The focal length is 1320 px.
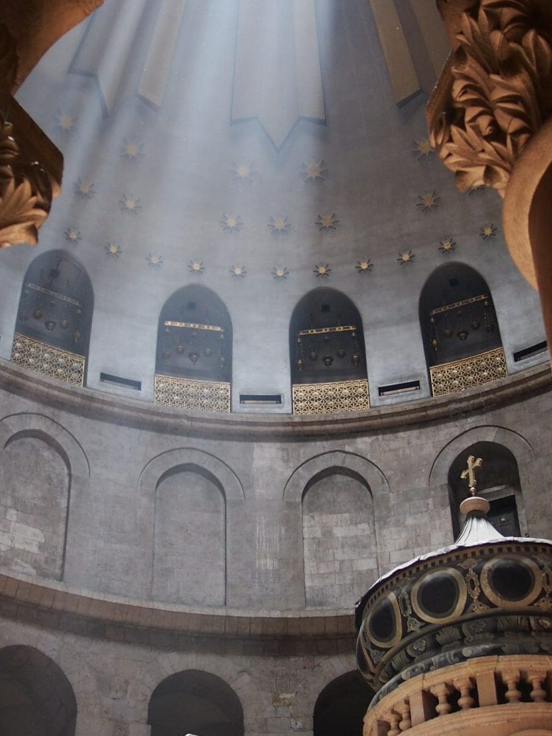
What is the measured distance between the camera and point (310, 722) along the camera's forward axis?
2213 centimetres

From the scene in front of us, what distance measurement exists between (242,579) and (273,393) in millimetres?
4203

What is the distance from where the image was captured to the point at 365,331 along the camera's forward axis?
2708 centimetres

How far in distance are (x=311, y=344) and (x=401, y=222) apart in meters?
3.13

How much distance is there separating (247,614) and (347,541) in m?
2.73

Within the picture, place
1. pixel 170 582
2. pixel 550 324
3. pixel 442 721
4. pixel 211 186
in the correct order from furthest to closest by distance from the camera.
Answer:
pixel 211 186, pixel 170 582, pixel 442 721, pixel 550 324

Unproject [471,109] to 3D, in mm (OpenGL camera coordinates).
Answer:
(991, 1305, -6856)

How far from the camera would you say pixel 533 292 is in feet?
87.3

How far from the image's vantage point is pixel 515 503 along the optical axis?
79.7 feet

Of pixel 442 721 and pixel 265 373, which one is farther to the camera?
pixel 265 373

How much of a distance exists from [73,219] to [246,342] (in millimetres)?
4253

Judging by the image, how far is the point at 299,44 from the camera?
28621 mm

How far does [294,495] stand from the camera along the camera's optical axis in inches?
997

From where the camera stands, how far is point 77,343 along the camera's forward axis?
85.4 ft

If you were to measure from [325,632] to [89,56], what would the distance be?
41.0 feet

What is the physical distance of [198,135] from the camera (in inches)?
1122

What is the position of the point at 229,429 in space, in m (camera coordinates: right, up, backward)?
(-0.92, -1.19, -25.80)

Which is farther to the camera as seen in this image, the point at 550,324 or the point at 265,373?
the point at 265,373

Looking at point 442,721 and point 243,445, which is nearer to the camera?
point 442,721

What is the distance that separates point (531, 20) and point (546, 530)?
692 inches

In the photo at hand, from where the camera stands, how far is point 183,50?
2854 cm

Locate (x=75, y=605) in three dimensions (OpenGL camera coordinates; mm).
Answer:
(-3367, -3984, -22006)

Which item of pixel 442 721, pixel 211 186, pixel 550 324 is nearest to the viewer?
pixel 550 324
